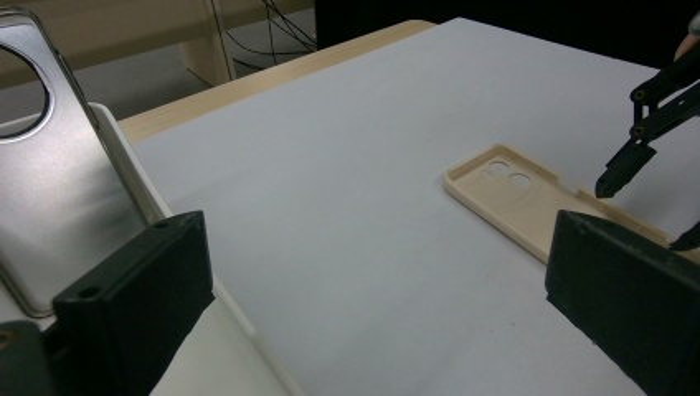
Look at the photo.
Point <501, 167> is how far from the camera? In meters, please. 0.324 m
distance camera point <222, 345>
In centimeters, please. 20.6 cm
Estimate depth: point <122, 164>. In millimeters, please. 212 mm
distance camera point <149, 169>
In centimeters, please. 33.1 cm
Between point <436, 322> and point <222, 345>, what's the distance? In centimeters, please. 12.8 cm
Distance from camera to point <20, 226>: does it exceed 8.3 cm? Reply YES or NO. YES
